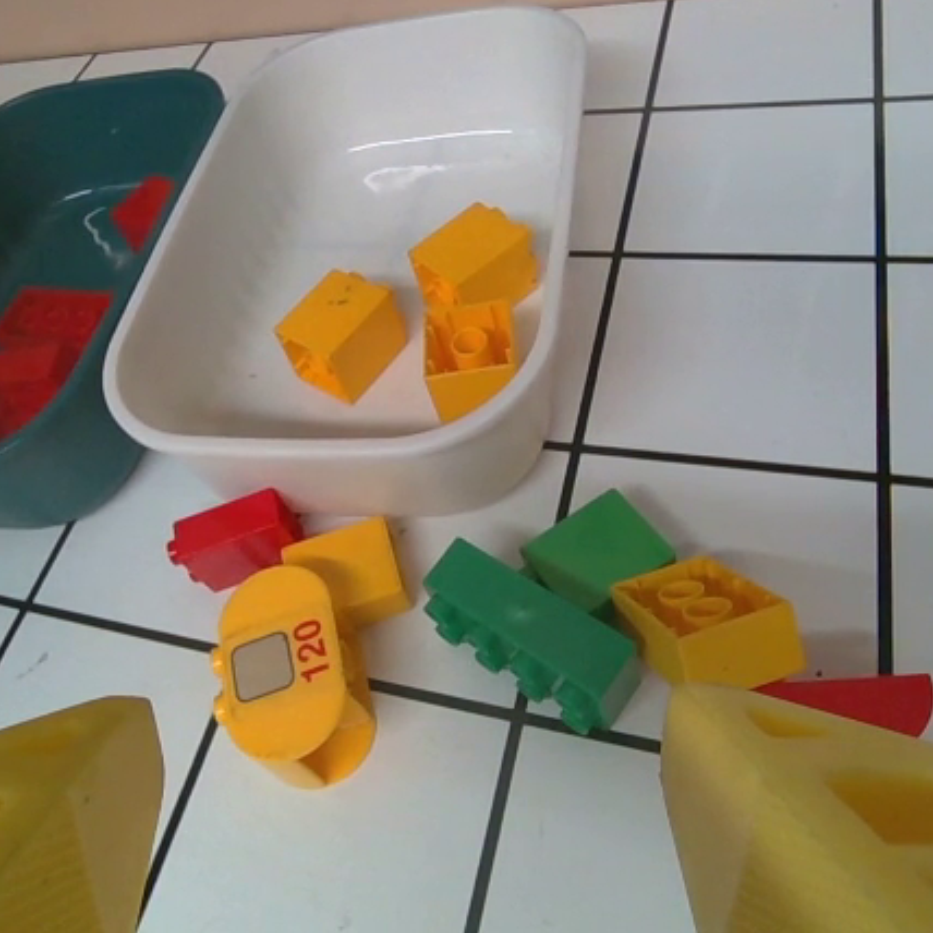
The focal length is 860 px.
**Looking from the camera, should the label 'the yellow brick located at (705, 620) is on the right of the long green brick located at (530, 631)' be rejected?**
no

**Suppose someone exchanges the positions of the yellow brick located at (705, 620) and the long green brick located at (530, 631); where would the long green brick located at (530, 631) sit relative to the yellow brick located at (705, 620) in the photo, left or right?**
right

